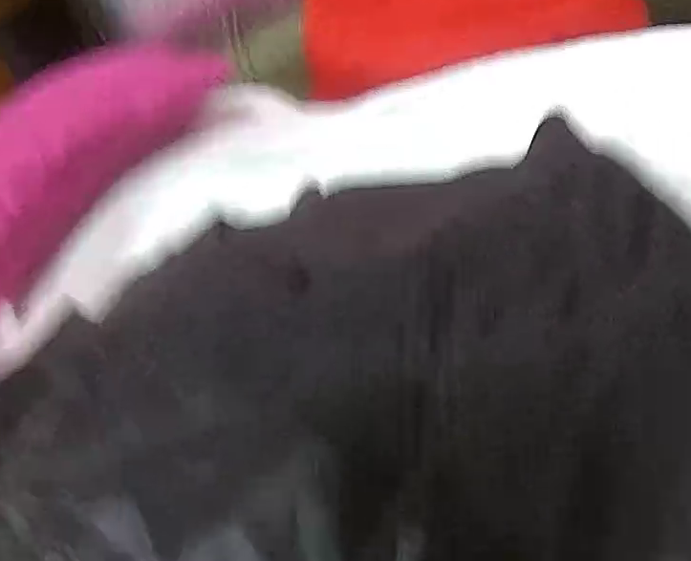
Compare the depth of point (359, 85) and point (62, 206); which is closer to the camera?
Pretty sure it's point (62, 206).

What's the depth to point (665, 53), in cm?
I'd estimate 42.9 cm.

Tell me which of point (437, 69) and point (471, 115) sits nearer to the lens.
That's point (471, 115).

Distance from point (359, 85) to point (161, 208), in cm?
25.9 cm or so.

